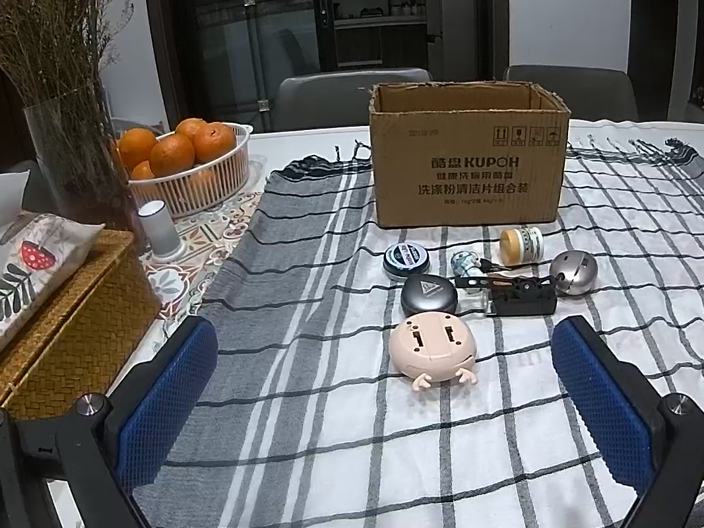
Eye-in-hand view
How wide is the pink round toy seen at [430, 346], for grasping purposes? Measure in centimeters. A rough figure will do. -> ~7 cm.
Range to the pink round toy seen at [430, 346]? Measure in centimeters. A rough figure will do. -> ~30 cm.
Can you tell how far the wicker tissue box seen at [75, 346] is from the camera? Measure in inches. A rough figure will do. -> ~10 in.
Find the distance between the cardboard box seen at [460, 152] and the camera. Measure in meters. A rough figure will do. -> ~0.45 m.
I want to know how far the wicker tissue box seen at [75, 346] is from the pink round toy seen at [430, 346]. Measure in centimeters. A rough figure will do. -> ~30 cm.
